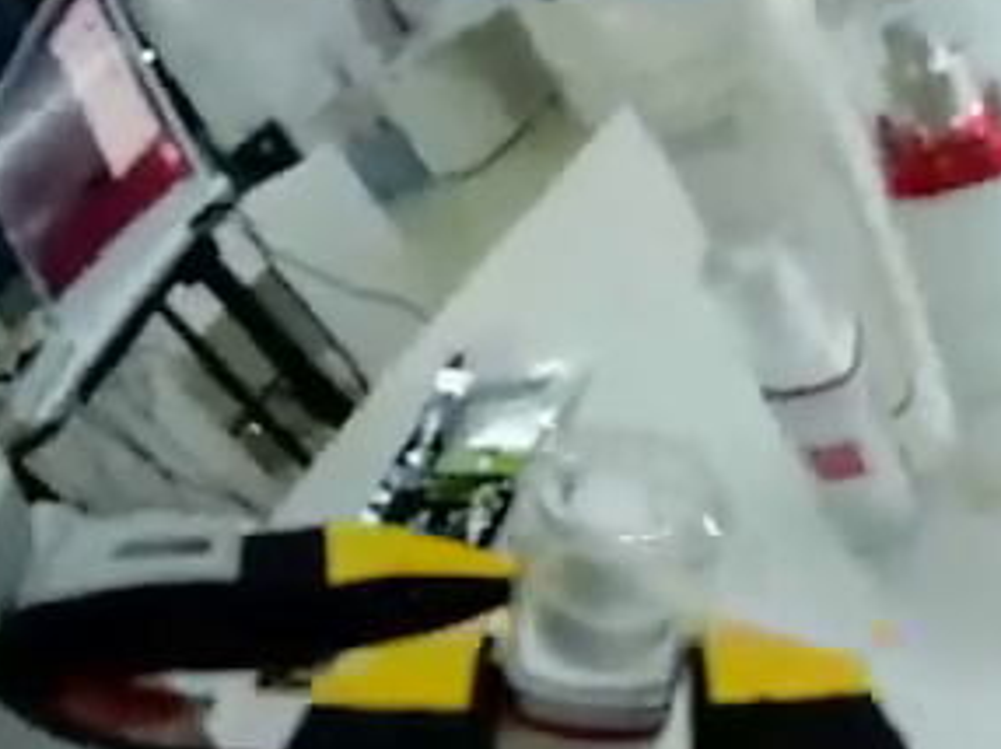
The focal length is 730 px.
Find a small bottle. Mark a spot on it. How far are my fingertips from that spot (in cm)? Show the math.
Where the fingertips would meet: at (654, 605), depth ≈ 12.8 cm
Small bottle: at (806, 337), depth ≈ 17.7 cm
Forward = object depth − fingertip depth = 17.7 − 12.8 = 4.9 cm
Right of the fingertips ≈ 4.2 cm
Down from the fingertips ≈ -4.8 cm
Total distance = √(forward² + right² + down²) = √(4.9² + 4.2² + (-4.8)²) = 8.0 cm
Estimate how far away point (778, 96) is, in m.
0.175
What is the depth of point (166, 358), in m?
1.645
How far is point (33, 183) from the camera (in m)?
0.575
